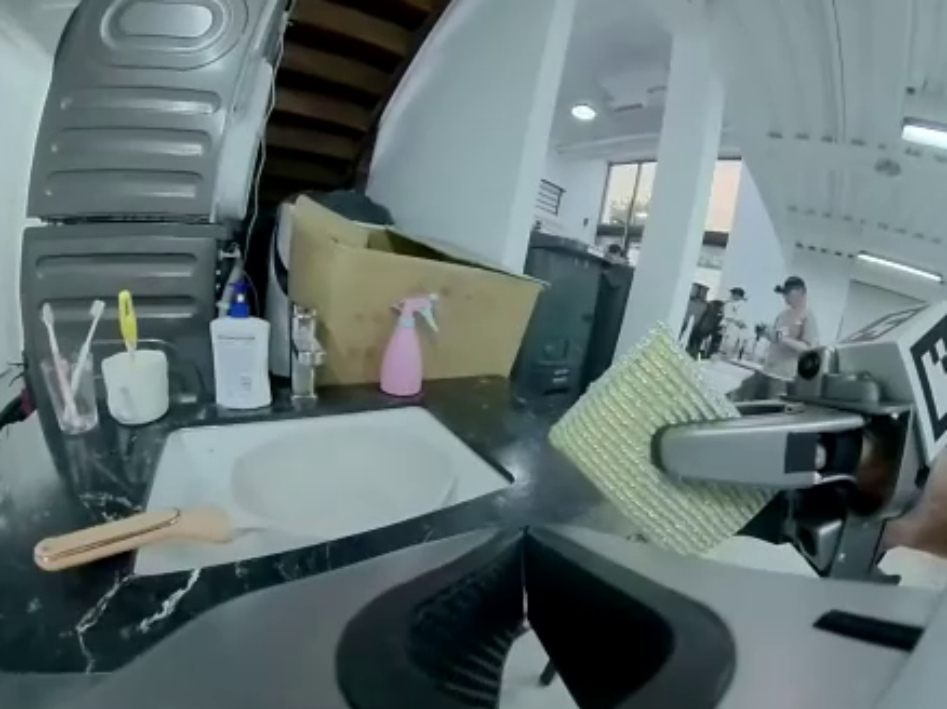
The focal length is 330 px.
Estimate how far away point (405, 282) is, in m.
0.627
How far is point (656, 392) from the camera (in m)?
0.161
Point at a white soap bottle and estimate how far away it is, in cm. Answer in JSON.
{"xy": [238, 333], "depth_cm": 41.8}
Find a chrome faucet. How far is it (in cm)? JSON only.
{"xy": [305, 353], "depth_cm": 43.7}
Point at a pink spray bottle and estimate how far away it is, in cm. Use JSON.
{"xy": [403, 368], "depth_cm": 64.1}
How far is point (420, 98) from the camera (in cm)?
151.1
